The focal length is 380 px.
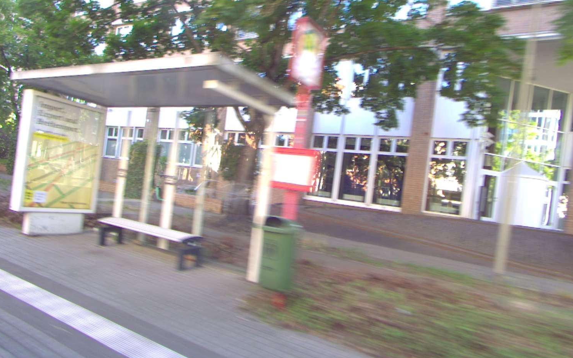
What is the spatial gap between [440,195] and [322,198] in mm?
5179

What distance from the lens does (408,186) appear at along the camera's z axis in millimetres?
15699

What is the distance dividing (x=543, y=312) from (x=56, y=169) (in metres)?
7.89

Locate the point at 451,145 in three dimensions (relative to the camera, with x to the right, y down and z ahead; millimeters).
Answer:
(6629, -1305, 15516)

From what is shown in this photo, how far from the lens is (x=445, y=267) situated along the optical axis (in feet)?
28.8

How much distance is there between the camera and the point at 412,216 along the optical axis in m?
14.1

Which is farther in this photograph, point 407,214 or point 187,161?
point 187,161

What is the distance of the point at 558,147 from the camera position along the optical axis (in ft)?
62.4

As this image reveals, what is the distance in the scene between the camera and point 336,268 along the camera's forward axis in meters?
6.12

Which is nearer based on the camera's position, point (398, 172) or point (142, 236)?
point (142, 236)

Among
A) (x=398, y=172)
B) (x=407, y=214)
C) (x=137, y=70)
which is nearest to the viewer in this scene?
(x=137, y=70)

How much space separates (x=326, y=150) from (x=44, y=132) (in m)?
13.5

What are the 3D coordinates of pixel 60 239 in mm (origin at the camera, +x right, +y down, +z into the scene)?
(-3795, 976, 6244)

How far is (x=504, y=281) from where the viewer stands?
26.3ft

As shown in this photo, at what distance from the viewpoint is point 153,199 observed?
1633 centimetres

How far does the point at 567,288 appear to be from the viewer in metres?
8.00

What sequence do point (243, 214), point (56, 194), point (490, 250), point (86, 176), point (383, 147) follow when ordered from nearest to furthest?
point (56, 194)
point (86, 176)
point (243, 214)
point (490, 250)
point (383, 147)

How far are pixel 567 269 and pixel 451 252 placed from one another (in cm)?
299

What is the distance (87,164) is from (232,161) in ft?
23.9

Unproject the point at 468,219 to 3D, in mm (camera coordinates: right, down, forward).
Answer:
(7394, 1602, 15585)

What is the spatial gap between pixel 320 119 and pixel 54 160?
13.6 meters

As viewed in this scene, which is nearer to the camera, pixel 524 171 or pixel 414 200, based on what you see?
pixel 414 200

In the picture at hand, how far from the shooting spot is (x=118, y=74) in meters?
4.56
